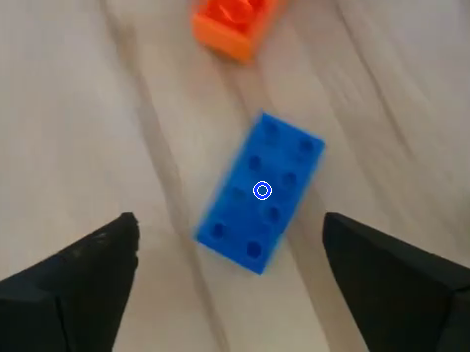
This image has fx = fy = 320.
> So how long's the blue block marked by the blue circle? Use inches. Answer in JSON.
{"answer_in": 2.5}
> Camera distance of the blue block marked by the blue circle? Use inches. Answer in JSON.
{"answer_in": 5.3}
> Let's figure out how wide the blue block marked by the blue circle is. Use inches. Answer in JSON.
{"answer_in": 1.3}
